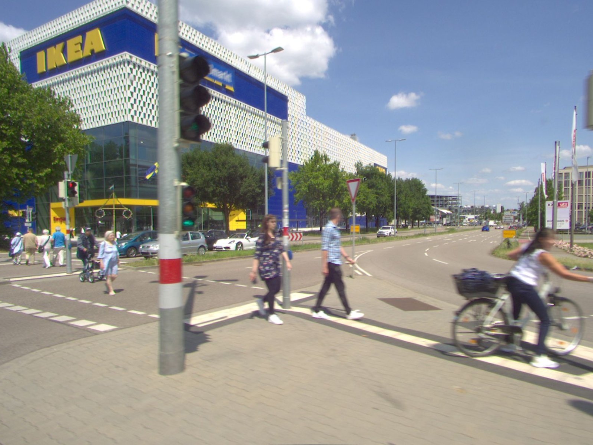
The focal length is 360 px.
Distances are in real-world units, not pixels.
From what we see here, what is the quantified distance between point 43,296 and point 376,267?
11.6 metres

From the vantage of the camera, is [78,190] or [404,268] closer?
[78,190]

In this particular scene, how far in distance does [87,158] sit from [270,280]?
37.7m

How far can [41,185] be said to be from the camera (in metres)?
32.7

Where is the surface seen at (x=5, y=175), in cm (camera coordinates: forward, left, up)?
(3036, 2333, 362)

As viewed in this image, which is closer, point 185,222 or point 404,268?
point 185,222

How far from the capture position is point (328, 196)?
220 ft

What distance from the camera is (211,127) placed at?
3558 mm

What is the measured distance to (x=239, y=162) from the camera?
1597 inches

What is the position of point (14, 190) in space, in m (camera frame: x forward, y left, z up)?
(30.99, 23.12, 2.55)

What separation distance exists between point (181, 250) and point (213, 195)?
3614 centimetres

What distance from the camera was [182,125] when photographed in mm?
3634

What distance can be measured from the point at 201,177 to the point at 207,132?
35.0 meters

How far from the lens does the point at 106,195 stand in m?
53.4

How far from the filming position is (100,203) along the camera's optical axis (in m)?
51.5

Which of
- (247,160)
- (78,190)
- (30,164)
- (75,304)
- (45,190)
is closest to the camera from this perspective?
(75,304)

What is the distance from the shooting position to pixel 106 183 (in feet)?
175

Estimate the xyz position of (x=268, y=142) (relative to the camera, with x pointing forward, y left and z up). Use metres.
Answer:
(6.99, 0.51, 1.47)

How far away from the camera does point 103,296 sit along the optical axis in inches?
338

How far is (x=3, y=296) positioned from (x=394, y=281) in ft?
33.5

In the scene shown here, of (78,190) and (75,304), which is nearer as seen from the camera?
(75,304)

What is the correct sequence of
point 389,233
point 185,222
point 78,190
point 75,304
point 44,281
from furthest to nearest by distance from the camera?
point 389,233 > point 78,190 > point 44,281 > point 75,304 > point 185,222

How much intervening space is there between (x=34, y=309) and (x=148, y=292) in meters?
2.42
